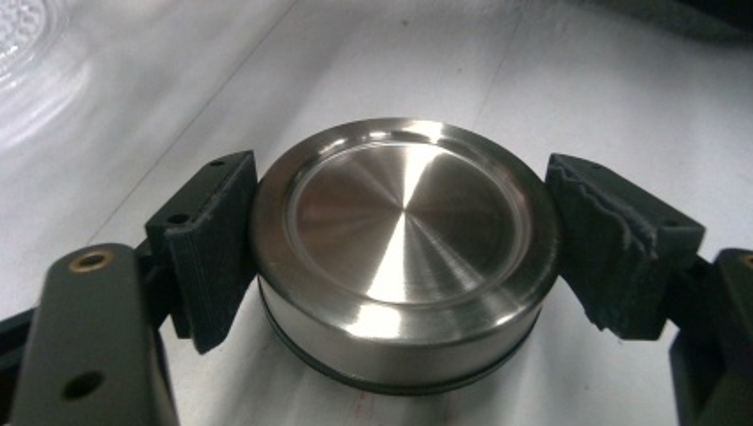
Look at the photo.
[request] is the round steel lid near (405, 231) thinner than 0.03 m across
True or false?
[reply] False
